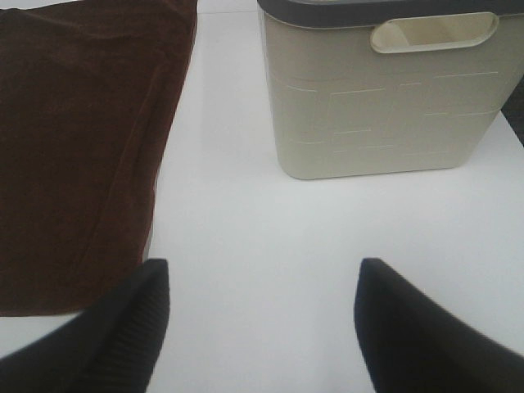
**What's the remaining forward stroke to the beige bin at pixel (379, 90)?
Options: 5.7 cm | 15.6 cm | 9.4 cm | 25.7 cm**
25.7 cm

**What left-right shift would put the TCP in line with the beige bin?
Options: left: 10.7 cm | right: 10.7 cm**
right: 10.7 cm

**vertical offset, wrist-cam image, gripper line to the beige bin
Report lengths in cm.**
up: 2.0 cm

